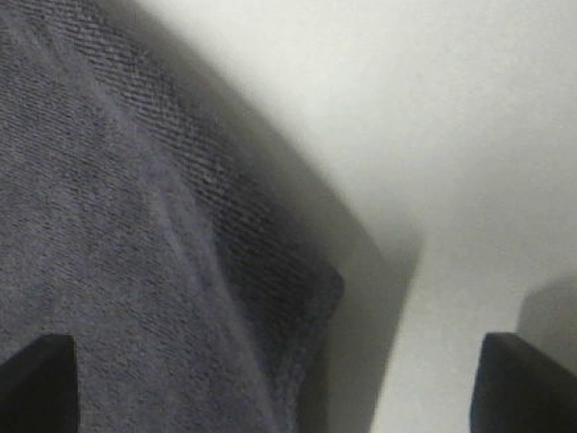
Operator: From this vantage point, how far off is the point at (425, 5)?
Robot: 121 mm
Operator: How far into the scene is the towel seen at (11, 181), counting from the camera?
Robot: 211 mm
Operator: farther from camera: the point at (37, 178) or the point at (458, 362)?
Robot: the point at (37, 178)
